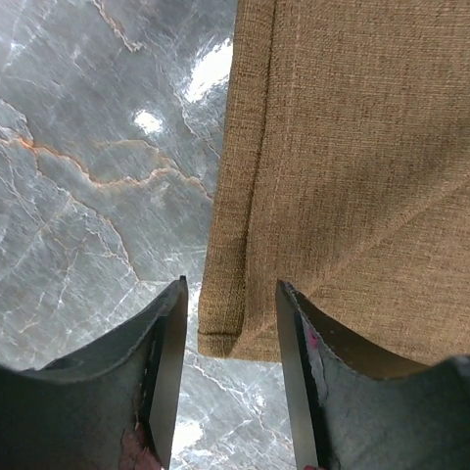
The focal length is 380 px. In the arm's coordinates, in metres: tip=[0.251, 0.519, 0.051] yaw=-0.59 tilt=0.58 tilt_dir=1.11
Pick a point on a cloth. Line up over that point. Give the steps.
Cloth: at (385, 176)
Going straight down, the gripper lands at: (236, 267)
Offset right in the image ≈ 0.062 m
Offset up in the image ≈ 0.040 m
Image right, in the arm's axes = (cos(yaw), sin(yaw)) = (cos(-0.59), sin(-0.59)) = (0.831, -0.556)
Image up, in the arm's axes = (-sin(yaw), cos(yaw)) = (0.556, 0.831)
Move = offset right · image right + offset up · image up = 0.062 · (0.831, -0.556) + 0.040 · (0.556, 0.831) = (0.074, -0.001) m
Target = tip + move = (0.251, 0.519) + (0.074, -0.001) = (0.325, 0.518) m
Distance to move = √(0.074² + (-0.001)²) = 0.074 m
Already lined up (within 0.02 m)? 0.074 ≥ 0.02, so no
